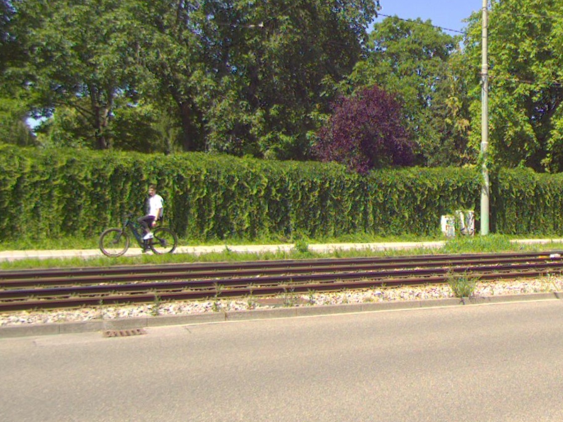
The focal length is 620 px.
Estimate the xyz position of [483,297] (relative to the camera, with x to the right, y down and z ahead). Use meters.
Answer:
(3.27, 1.36, 9.68)

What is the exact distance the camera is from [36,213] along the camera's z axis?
19530mm

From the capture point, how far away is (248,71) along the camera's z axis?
3063cm

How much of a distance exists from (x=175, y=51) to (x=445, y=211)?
42.4ft

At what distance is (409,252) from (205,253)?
5732 mm

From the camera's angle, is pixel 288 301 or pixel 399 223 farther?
pixel 399 223

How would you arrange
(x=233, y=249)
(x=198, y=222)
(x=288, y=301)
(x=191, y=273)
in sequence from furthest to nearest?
(x=198, y=222)
(x=233, y=249)
(x=191, y=273)
(x=288, y=301)

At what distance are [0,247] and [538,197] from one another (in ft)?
70.5

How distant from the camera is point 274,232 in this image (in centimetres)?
2230

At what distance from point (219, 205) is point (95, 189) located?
3901 millimetres

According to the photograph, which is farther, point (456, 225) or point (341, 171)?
point (456, 225)

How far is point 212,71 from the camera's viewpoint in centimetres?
2712

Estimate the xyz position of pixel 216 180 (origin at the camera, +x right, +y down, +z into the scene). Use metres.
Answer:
(-2.12, -1.01, 21.56)

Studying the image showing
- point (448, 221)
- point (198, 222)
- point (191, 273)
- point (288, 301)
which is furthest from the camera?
point (448, 221)

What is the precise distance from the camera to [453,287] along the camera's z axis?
31.8ft

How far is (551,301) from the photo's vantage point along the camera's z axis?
9.20 metres

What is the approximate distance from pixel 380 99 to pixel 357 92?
154 cm

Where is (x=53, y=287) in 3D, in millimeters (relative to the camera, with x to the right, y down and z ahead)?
(-3763, 1231, 11225)

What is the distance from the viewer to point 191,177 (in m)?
21.3

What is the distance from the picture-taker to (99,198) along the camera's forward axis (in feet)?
66.4

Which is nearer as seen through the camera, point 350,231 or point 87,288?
point 87,288

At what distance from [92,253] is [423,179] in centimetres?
1382

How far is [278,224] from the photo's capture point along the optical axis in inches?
890
